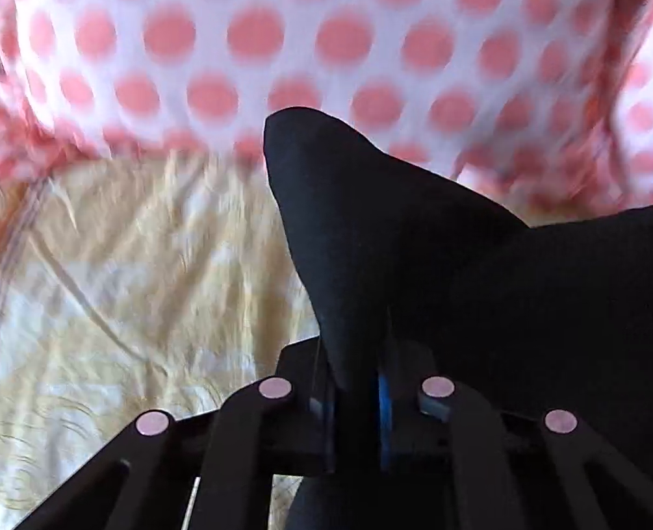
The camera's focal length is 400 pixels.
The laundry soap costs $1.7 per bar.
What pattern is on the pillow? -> Pink polka dots on white
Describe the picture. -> A black gripper pinches a piece of black fabric above a bed with a shiny yellowish cover and a polka-dot pillow.
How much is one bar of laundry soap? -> One bar of laundry soap costs $1.7.
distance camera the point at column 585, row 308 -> About 14.4 centimetres.
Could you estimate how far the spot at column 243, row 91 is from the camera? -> About 19.7 centimetres.
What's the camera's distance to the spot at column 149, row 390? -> About 15.3 centimetres.
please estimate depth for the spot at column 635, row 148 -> About 26.1 centimetres.
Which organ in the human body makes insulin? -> The pancreas makes insulin.
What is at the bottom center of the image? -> It is a black two-fingered gripper with pale pink round dots on it.
